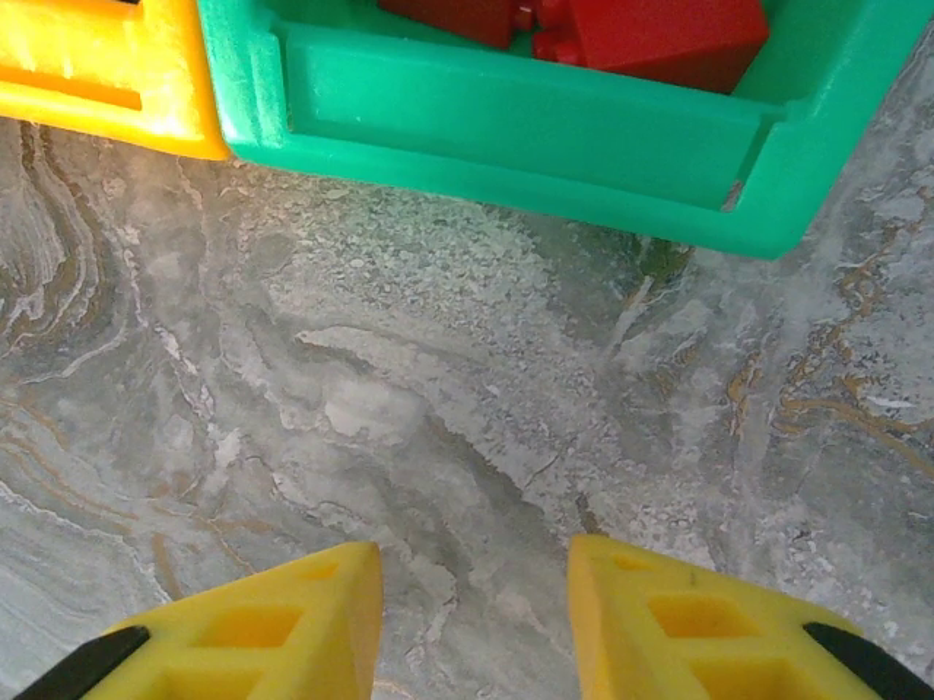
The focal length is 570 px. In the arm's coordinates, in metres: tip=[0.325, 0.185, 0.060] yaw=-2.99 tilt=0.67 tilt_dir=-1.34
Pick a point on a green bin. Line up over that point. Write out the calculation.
Green bin: at (511, 131)
Where the gripper would land: (486, 539)
Gap right in the image ≈ 0.009 m
Gap up in the image ≈ 0.080 m
Image right, in the arm's axes = (cos(yaw), sin(yaw)) = (cos(-2.99), sin(-2.99)) = (-0.989, -0.151)
Image up, in the arm's axes = (-sin(yaw), cos(yaw)) = (0.151, -0.989)
Move = gap right · image right + gap up · image up = 0.009 · (-0.989, -0.151) + 0.080 · (0.151, -0.989) = (0.003, -0.080) m
New position = tip + move = (0.325, 0.185) + (0.003, -0.080) = (0.328, 0.105) m
Length of the move = √(0.003² + (-0.080)²) = 0.080 m
Lined up before moving (within 0.02 m)? 0.080 ≥ 0.02, so no
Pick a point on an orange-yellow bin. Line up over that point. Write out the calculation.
Orange-yellow bin: at (102, 73)
Where the gripper would land: (486, 539)
Gap right in the image ≈ -0.076 m
Gap up in the image ≈ 0.098 m
Image right, in the arm's axes = (cos(yaw), sin(yaw)) = (cos(-2.99), sin(-2.99)) = (-0.989, -0.151)
Image up, in the arm's axes = (-sin(yaw), cos(yaw)) = (0.151, -0.989)
Move = gap right · image right + gap up · image up = -0.076 · (-0.989, -0.151) + 0.098 · (0.151, -0.989) = (0.090, -0.085) m
New position = tip + move = (0.325, 0.185) + (0.090, -0.085) = (0.415, 0.100) m
Length of the move = √(0.090² + (-0.085)²) = 0.124 m
Lined up before moving (within 0.02 m)? 0.124 ≥ 0.02, so no
